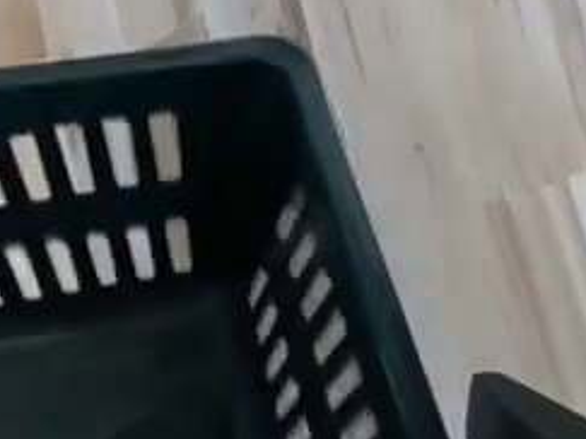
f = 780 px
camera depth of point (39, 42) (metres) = 0.396
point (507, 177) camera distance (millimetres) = 288
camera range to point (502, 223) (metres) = 0.287
